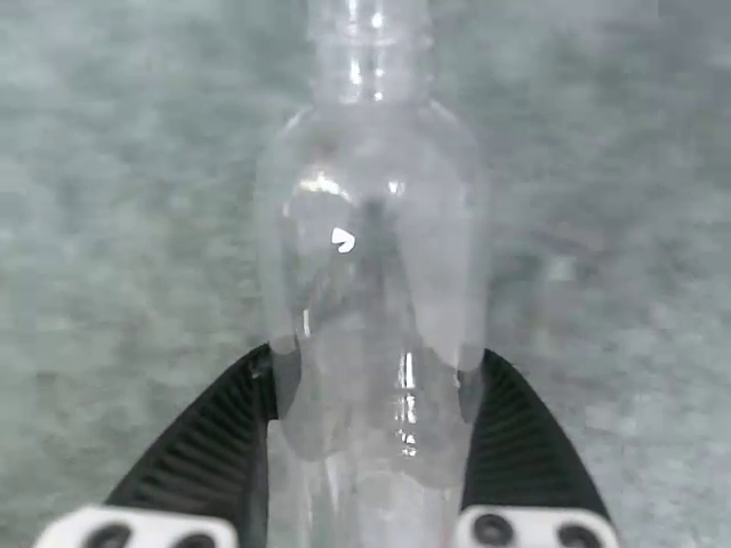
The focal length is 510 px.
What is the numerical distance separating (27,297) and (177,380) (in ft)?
0.131

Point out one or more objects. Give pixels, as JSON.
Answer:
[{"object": "clear bottle", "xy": [368, 228]}]

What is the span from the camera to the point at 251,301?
4.81 inches

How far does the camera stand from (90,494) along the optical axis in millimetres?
146

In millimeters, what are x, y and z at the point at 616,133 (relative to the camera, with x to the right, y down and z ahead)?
(51, -30, 110)

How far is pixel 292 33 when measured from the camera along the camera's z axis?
0.103 m

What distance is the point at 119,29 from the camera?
100 mm

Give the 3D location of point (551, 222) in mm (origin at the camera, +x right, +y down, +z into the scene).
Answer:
(40, -12, 118)

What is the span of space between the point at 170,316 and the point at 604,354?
109 mm

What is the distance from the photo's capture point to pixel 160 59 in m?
0.104

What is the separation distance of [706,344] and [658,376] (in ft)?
0.046

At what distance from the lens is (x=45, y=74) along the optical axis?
0.343 ft

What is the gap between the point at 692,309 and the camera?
0.414ft

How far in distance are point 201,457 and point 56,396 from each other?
66 mm

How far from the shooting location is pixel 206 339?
0.423 feet
